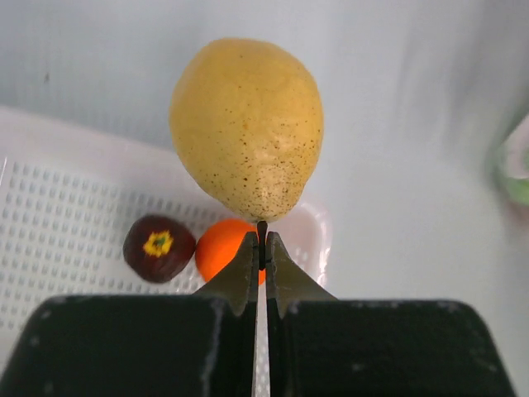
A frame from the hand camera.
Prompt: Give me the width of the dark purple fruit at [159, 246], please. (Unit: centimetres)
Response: 5.5 centimetres

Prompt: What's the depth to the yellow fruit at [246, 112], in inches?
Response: 4.6 inches

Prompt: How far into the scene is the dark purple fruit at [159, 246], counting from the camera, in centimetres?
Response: 26.1 centimetres

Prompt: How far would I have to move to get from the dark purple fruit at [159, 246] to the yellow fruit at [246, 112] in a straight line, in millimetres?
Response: 180 millimetres

